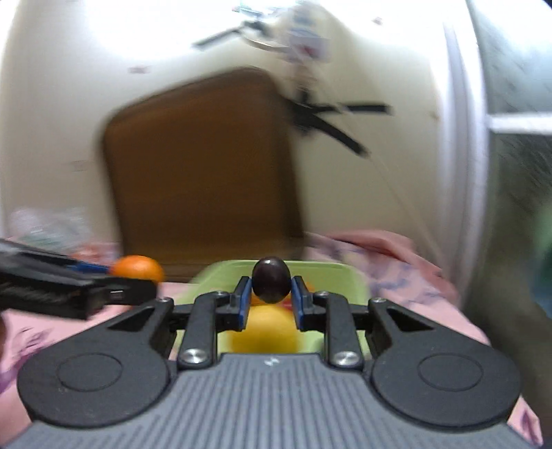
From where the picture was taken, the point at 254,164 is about 40.6 centimetres away.
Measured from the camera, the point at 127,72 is 40.2 centimetres away.
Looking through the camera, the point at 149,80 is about 40.4 centimetres away.
